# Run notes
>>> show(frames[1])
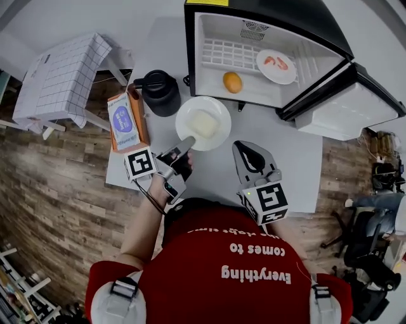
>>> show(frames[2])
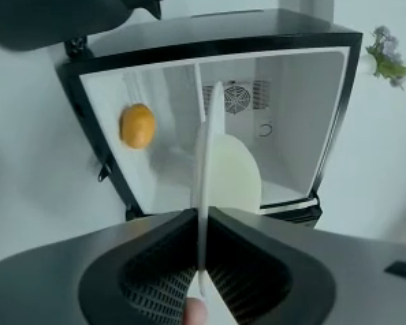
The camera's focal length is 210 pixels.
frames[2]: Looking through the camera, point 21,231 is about eight inches away.
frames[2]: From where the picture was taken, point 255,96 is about twenty-one inches away.
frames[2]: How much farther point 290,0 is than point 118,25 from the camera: seventeen inches.
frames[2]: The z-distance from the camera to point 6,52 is seven inches.
